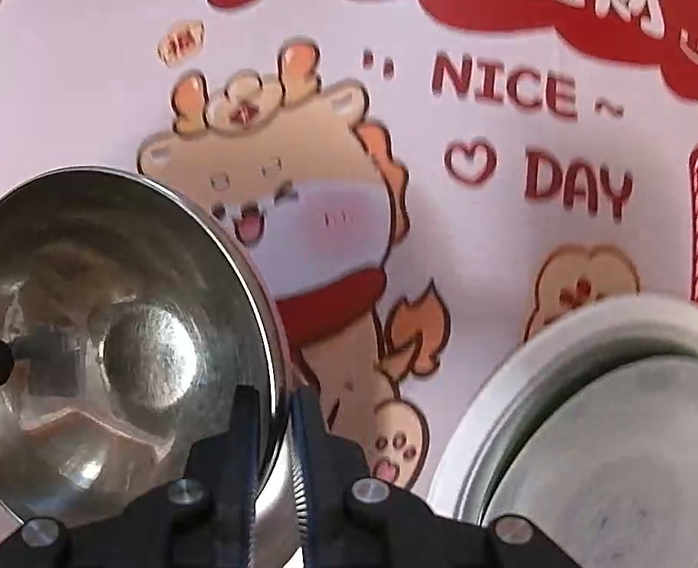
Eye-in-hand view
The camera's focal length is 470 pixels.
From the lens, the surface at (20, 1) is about 0.334 m away.
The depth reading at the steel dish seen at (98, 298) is 0.145 m.
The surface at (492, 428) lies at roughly 0.209 m from the camera.
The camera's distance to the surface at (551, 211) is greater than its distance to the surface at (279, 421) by 0.128 m.
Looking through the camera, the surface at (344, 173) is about 0.259 m away.
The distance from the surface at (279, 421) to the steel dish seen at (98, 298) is 0.080 m.
